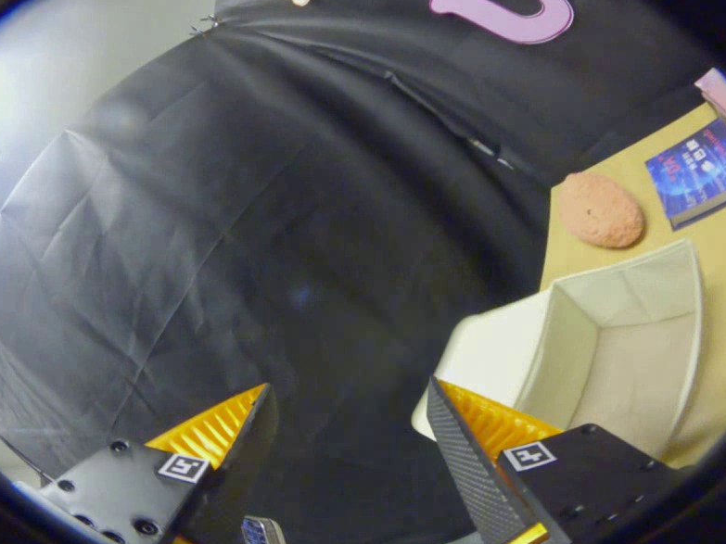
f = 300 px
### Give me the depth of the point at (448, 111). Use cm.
72.2 centimeters

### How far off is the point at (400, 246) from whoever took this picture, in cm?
64.3 centimeters

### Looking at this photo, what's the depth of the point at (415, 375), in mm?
605 millimeters

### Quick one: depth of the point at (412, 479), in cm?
56.7 centimeters

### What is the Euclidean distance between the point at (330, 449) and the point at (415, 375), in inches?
10.2 inches

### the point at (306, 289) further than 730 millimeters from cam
no

